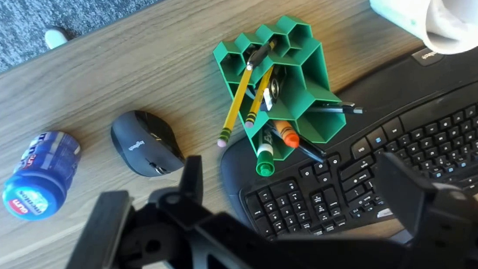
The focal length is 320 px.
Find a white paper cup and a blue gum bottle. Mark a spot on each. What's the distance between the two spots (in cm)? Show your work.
White paper cup: at (402, 11), depth ≈ 30.4 cm
Blue gum bottle: at (41, 171), depth ≈ 31.7 cm
Difference across the image ≈ 38.3 cm
Depth difference = 31.7 − 30.4 = 1.3 cm
Straight-line distance = √(difference across the image² + depth difference²) = √(38.3² + 1.3²) = 38.3 cm
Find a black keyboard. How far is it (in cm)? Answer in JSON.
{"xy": [363, 219], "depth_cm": 48.6}
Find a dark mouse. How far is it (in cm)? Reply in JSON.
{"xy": [137, 143], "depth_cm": 37.5}
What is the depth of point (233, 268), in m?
0.082
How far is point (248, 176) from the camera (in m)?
0.439
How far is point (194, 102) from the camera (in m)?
0.401
